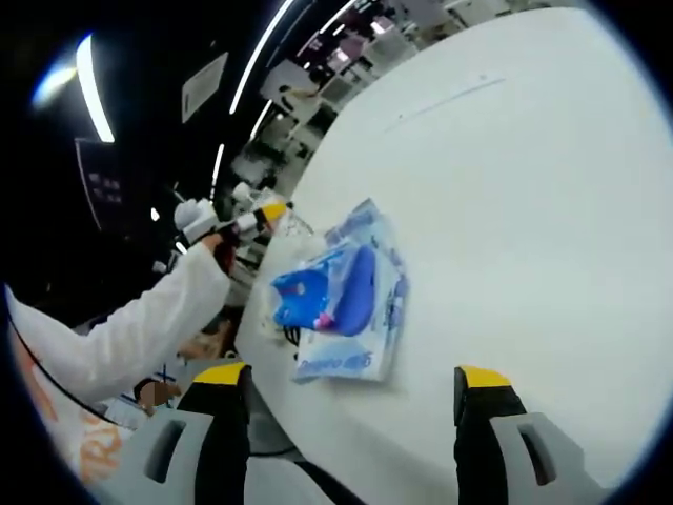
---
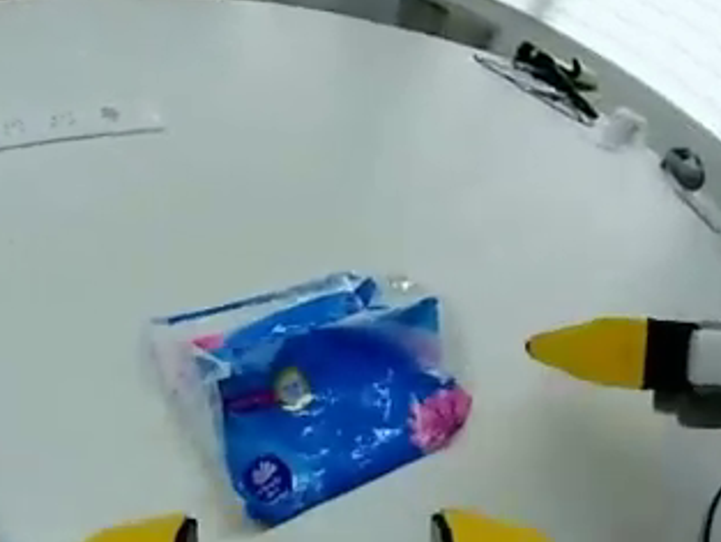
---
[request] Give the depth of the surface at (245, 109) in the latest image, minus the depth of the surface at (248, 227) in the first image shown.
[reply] 103 mm
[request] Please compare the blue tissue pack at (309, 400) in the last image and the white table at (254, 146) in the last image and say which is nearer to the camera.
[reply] the blue tissue pack
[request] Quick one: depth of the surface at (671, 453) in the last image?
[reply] around 281 mm
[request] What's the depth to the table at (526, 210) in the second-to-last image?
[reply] around 134 mm
